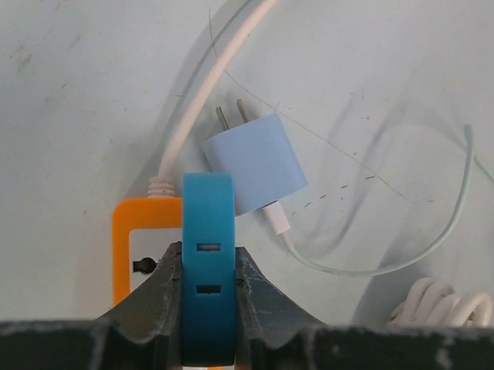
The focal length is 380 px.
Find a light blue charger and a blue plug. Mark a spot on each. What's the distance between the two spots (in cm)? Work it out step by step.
Light blue charger: at (255, 162), depth ≈ 18.0 cm
Blue plug: at (208, 254), depth ≈ 11.6 cm
Difference across the image ≈ 4.2 cm
Depth difference = 18.0 - 11.6 = 6.4 cm
Total distance = sqrt(difference across the image^2 + depth difference^2) = sqrt(4.2^2 + 6.4^2) = 7.7 cm
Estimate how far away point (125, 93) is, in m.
0.195
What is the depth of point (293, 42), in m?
0.216
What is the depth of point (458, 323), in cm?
17.9
